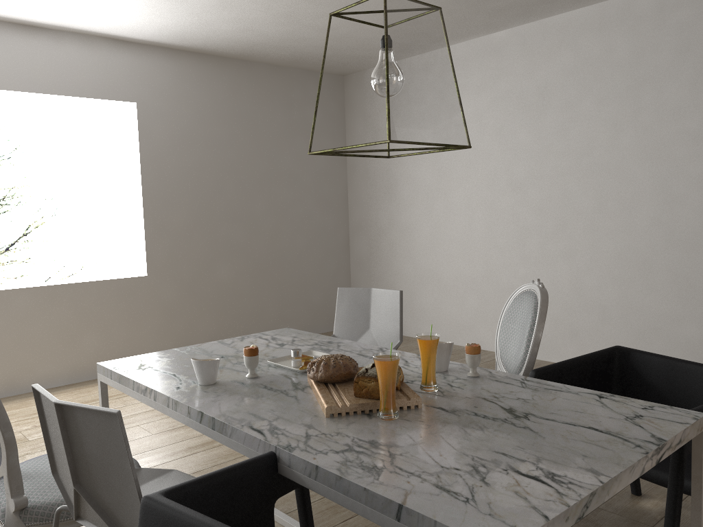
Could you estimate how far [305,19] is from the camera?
399 cm

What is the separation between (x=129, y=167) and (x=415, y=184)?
89.9 inches

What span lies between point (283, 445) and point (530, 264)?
10.9 ft

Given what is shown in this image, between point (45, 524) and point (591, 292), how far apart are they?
347cm

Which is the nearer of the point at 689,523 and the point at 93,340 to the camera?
the point at 689,523

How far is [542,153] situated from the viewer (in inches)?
167

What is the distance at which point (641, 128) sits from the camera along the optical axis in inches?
147

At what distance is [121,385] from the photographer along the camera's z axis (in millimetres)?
2090

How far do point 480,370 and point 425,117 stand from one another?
895 millimetres

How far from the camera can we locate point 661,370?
80.5 inches

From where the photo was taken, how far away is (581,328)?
13.5ft

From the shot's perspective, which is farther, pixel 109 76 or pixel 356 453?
pixel 109 76

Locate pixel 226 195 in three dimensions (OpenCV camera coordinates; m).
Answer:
(-1.01, -0.55, 4.92)

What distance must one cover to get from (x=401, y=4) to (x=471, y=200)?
3.35 meters

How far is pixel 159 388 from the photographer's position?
1895 mm

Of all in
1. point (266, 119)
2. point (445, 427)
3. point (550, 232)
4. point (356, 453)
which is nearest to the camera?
point (356, 453)

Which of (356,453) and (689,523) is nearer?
(356,453)

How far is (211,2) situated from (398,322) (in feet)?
7.36

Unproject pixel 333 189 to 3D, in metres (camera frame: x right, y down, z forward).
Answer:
(-0.16, -0.69, 5.67)

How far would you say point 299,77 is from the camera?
17.6 ft

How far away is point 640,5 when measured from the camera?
367 centimetres

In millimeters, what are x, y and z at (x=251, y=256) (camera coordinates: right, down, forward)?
(-837, -60, 5103)

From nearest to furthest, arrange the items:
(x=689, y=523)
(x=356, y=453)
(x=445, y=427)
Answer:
(x=356, y=453)
(x=445, y=427)
(x=689, y=523)
